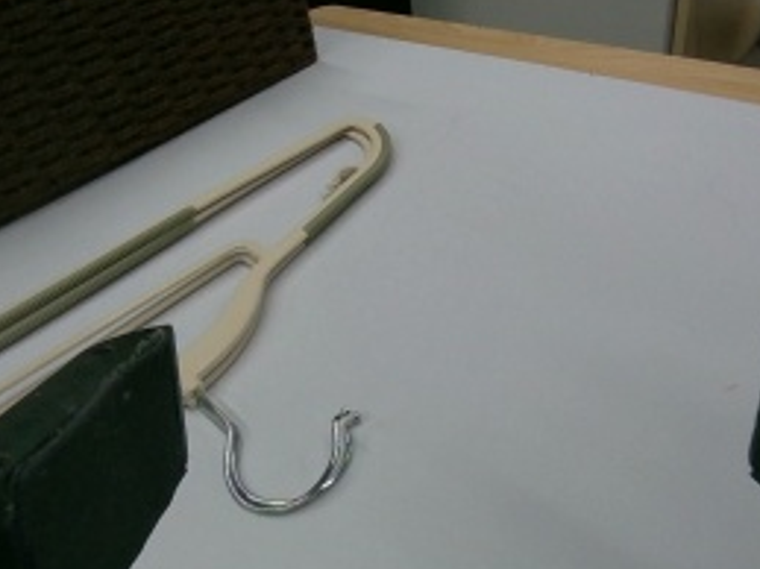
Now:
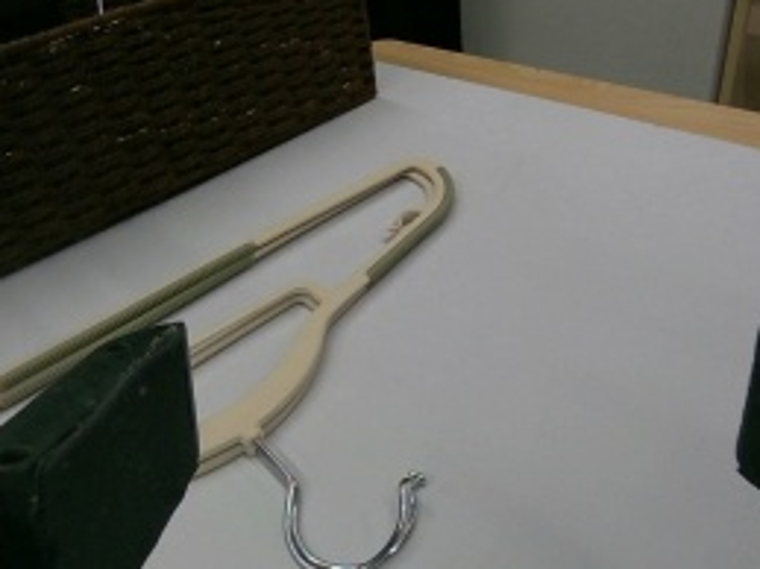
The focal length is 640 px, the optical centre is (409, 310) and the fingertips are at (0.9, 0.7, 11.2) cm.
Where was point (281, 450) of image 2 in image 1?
[221, 400]
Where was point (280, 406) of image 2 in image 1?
[219, 358]
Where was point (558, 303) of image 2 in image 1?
[493, 247]
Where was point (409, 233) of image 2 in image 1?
[346, 188]
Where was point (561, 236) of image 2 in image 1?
[497, 183]
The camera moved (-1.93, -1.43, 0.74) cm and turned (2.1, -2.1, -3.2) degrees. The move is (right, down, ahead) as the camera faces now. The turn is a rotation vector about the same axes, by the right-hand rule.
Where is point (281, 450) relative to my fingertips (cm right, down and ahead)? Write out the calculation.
Match in image 1: (221, 400)
Lens distortion: small
Without the rotation = (221, 400) rotated by (-2.1, 2.1, 3.2) degrees = (240, 413)
Shift in x = 240 - 281 = -41 px
Pixels from centre = 240 - 409 = -169 px
Depth = (focal length * move right - pixels from centre * move ahead) / shift = (640 * (-1.93) - (-169) * 0.74) / (-41) = (-1235.2 - (-125.06)) / (-41) = -1110.14 / (-41) = 27.1 cm
Right of the camera = (x - centre x) * depth / focal length = (281 - 409) * 27.1 / 640 = -5.4 cm
Down from the camera = (y - centre y) * depth / focal length = (450 - 310) * 27.1 / 640 = 5.9 cm
From the fingertips = (right, down, depth) - fingertips = (-5.4, 5.9, 27.1) - (0.9, 0.7, 11.2) = (-6.3, 5.2, 15.9) cm
If I closed now, would that point be between the fingertips? no
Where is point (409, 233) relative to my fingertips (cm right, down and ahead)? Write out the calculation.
Match in image 1: (346, 188)
Lens distortion: small
Without the rotation = (346, 188) rotated by (-2.1, 2.1, 3.2) degrees = (376, 210)
Shift in x = 376 - 409 = -33 px
Pixels from centre = 376 - 409 = -33 px
Depth = (focal length * move right - pixels from centre * move ahead) / shift = (640 * (-1.93) - (-33) * 0.74) / (-33) = (-1235.2 - (-24.42)) / (-33) = -1210.78 / (-33) = 36.7 cm
Right of the camera = (x - centre x) * depth / focal length = (409 - 409) * 36.7 / 640 = 0.0 cm
Down from the camera = (y - centre y) * depth / focal length = (233 - 310) * 36.7 / 640 = -4.4 cm
From the fingertips = (right, down, depth) - fingertips = (0.0, -4.4, 36.7) - (0.9, 0.7, 11.2) = (-0.9, -5.1, 25.5) cm
If I closed now, would that point be between the fingertips? no
